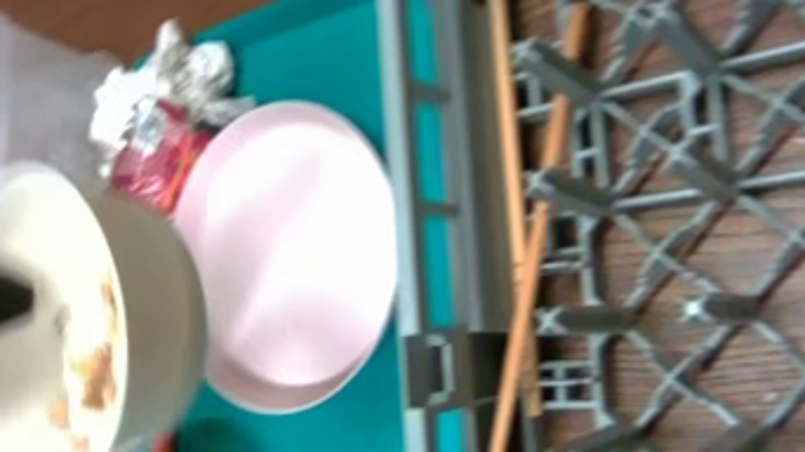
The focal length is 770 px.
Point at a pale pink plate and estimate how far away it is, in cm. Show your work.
Pixel: (288, 203)
Endpoints: (263, 106), (321, 399)
Apparent size = √((321 - 263)² + (399 - 106)²) = 299 px
Real size ≈ 18.4 cm
Distance from the camera = focal length · real size / apparent size = 770 · 18.4 / 299 = 47.4 cm
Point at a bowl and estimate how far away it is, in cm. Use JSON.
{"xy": [83, 375], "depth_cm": 32.0}
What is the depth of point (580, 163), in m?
0.36
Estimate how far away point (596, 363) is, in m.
0.35
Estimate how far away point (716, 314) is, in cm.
28.1
